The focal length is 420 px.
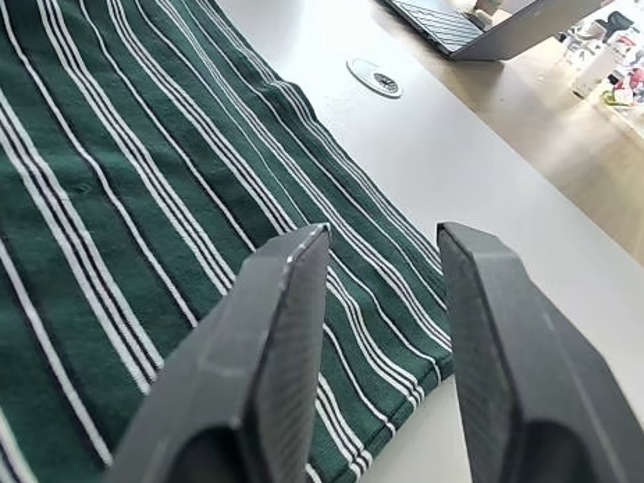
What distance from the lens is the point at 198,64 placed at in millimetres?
261

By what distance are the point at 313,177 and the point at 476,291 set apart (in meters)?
0.188

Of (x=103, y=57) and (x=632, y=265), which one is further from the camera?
(x=632, y=265)

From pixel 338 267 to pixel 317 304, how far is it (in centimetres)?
11.9

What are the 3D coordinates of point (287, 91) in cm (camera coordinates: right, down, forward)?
(-2.3, -10.2, 28.7)

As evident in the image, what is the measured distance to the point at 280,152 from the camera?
24.9 cm

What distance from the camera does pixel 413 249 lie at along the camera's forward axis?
24.4cm

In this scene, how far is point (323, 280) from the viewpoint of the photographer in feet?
0.303

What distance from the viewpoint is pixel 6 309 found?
0.134 m

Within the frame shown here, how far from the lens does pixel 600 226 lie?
1.433 feet

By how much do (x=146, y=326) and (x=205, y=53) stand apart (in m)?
0.201

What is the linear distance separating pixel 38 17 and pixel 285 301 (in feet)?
0.740

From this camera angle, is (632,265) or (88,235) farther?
(632,265)

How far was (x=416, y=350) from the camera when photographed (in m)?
0.192

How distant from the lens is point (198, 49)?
0.904 ft

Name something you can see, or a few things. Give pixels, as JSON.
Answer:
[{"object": "open laptop", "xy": [548, 16]}]

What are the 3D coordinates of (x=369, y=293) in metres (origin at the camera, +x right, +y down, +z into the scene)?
(0.023, 0.025, 0.203)

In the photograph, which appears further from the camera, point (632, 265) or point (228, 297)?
point (632, 265)
